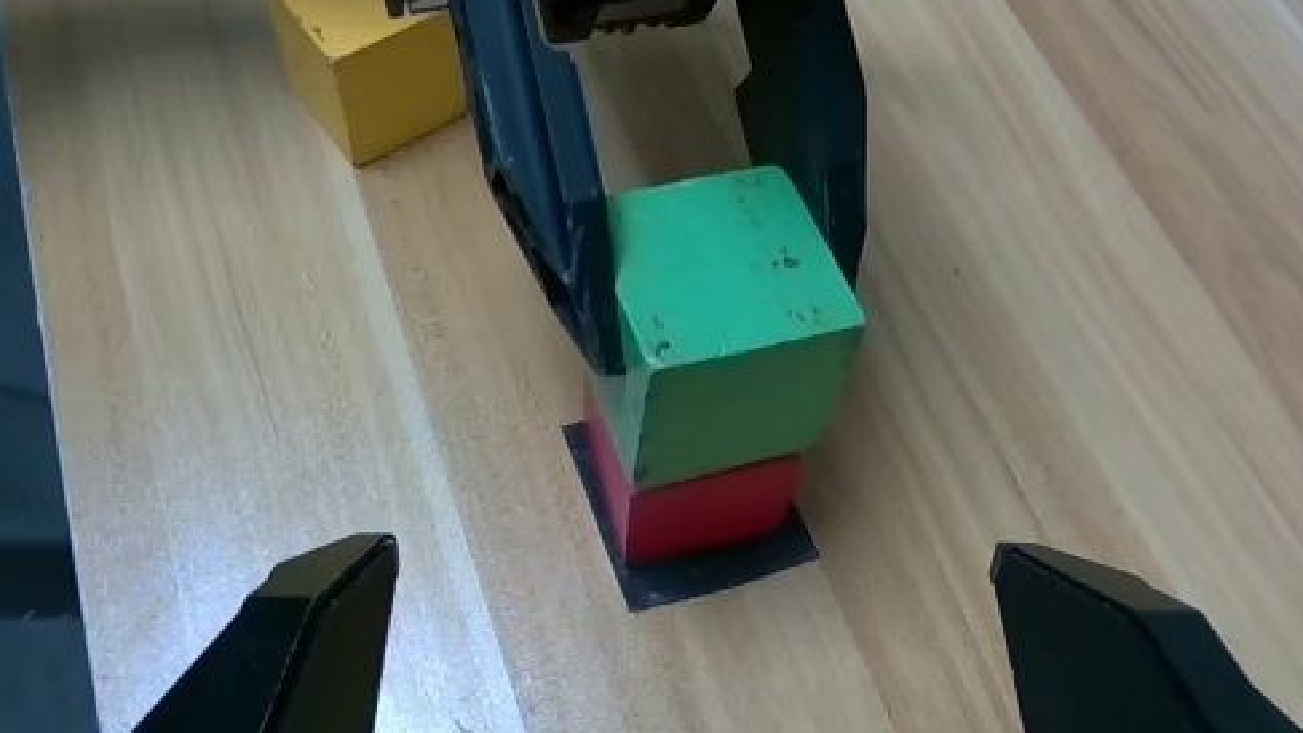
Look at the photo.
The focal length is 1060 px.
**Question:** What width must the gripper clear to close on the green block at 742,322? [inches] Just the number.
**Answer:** 1.7

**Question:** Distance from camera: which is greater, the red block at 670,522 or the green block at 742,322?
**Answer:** red block

